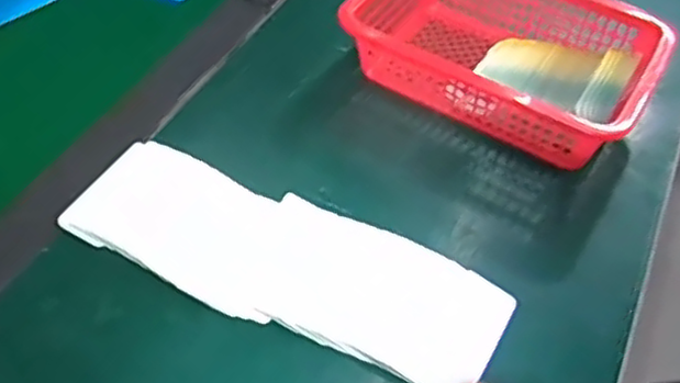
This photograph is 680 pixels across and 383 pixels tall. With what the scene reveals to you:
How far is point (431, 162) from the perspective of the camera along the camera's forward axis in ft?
1.822

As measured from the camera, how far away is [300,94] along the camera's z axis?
0.587 m

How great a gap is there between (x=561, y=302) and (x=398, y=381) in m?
0.116

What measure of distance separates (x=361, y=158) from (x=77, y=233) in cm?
20.1

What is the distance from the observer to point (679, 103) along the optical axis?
63.1cm

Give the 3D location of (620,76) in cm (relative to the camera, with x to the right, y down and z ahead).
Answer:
(21.1, -8.7, 56.5)

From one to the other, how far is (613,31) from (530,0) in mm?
72

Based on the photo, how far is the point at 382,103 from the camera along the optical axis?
0.588 m

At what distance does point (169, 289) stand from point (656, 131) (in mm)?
382

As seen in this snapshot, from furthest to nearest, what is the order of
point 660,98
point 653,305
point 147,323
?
point 653,305
point 660,98
point 147,323

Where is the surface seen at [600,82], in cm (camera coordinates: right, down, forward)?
(19.4, -8.1, 55.9)

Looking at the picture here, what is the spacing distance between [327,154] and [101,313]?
0.192 m

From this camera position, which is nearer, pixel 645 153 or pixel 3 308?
pixel 3 308

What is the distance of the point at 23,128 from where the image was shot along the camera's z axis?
60.7 cm

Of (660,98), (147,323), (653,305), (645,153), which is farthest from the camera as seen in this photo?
(653,305)

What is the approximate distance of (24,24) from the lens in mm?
633

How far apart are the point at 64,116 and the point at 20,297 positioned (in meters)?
0.209

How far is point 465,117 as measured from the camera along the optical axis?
57.4 centimetres

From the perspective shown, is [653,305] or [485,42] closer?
[485,42]

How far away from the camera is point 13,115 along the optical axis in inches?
23.80

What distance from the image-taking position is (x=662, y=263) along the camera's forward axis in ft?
5.232

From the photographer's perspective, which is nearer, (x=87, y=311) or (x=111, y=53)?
(x=87, y=311)

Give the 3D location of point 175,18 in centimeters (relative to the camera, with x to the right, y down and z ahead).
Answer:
(-14.5, -15.3, 65.9)
